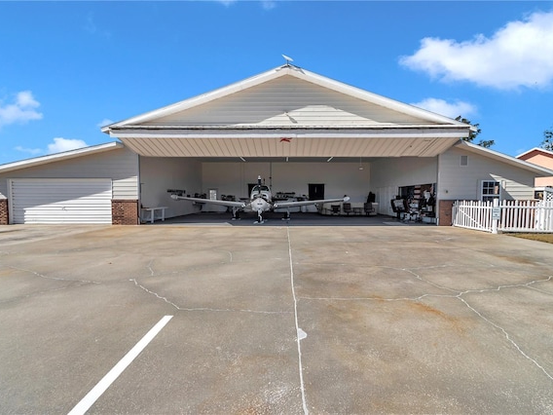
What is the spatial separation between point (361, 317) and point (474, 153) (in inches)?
582

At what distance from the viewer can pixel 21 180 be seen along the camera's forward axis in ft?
49.1

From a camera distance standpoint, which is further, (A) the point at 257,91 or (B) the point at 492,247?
(A) the point at 257,91

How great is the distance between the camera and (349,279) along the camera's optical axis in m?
5.26

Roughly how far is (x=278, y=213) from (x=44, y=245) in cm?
1582

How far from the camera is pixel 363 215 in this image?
2218cm

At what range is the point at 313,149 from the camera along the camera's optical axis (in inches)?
590

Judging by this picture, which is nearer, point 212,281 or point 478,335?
point 478,335

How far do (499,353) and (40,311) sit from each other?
575 cm

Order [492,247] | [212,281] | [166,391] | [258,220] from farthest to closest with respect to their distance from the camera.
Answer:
[258,220] → [492,247] → [212,281] → [166,391]

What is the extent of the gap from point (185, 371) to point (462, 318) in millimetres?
3446

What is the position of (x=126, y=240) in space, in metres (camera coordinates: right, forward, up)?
(-5.45, 10.09, -1.18)

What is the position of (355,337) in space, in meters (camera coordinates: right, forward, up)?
(0.90, 3.12, -1.48)

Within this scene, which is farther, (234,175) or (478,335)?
(234,175)

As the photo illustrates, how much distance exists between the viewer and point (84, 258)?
712 cm

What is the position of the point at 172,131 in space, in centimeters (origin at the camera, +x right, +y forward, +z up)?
(-498, 1333, 368)

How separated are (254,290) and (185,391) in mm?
2404

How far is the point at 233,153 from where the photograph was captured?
15.6 meters

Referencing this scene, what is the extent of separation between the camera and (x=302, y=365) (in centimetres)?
260

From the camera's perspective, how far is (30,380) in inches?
97.4

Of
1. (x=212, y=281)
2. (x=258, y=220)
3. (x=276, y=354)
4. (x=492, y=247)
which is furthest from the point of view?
(x=258, y=220)

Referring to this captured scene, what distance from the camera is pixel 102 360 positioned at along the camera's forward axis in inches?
108

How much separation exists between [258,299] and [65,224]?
15374mm
